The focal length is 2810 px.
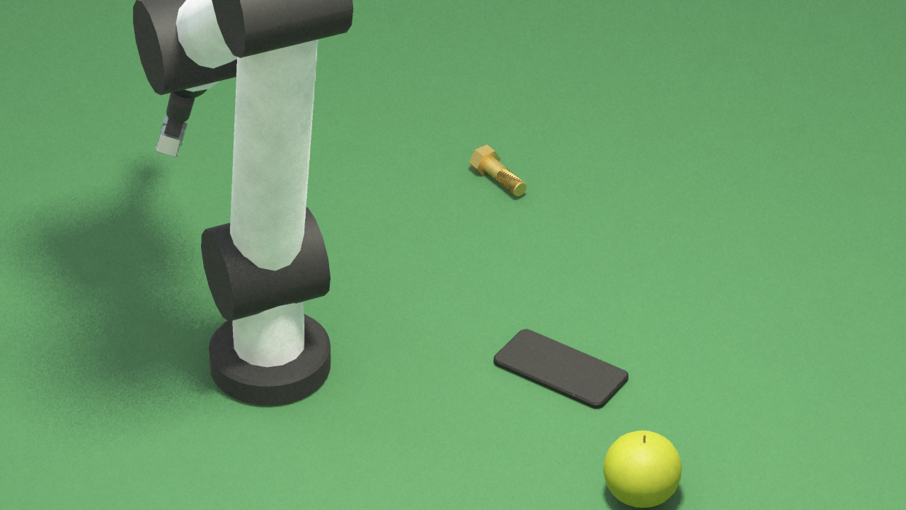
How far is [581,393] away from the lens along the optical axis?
3101 mm

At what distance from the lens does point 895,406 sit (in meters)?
3.10

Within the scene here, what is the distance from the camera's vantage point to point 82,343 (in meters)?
3.18

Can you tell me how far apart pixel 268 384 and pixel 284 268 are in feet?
0.47

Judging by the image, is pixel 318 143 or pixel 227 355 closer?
pixel 227 355

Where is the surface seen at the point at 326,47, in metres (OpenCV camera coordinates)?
(-0.164, -0.269, 3.645)

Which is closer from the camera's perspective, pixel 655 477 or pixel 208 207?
pixel 655 477

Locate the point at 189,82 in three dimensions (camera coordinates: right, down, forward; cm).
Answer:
(-27.6, -18.1, 295.0)

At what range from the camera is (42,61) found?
11.865 feet

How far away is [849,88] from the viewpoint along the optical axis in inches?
140.70

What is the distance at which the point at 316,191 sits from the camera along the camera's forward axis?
3402 mm

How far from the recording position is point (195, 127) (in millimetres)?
3506

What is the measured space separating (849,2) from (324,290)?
1023mm

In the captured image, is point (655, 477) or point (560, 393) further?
point (560, 393)

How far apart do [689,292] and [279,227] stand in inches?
21.68

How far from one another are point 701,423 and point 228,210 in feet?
2.17

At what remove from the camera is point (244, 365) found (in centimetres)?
309.6
